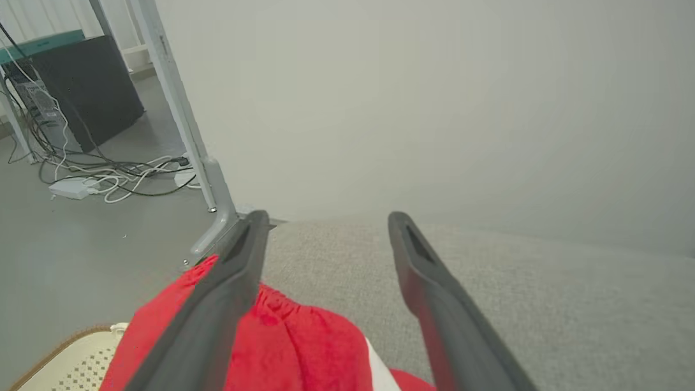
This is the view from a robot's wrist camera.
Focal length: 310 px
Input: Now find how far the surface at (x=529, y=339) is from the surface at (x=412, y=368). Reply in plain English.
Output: roughly 7.6 centimetres
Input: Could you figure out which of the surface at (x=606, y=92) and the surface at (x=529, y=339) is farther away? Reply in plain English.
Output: The surface at (x=606, y=92) is further.
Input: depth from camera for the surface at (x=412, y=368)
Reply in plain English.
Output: Approximately 18.2 centimetres.
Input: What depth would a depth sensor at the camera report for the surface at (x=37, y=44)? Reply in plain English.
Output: Looks like 120.0 centimetres.
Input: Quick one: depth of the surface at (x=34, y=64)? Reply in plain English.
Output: Approximately 116.0 centimetres.
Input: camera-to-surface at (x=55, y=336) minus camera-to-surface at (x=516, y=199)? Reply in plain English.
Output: Something like 10.7 centimetres.
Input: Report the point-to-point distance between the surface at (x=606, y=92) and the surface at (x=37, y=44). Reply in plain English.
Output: It's about 188.0 centimetres.
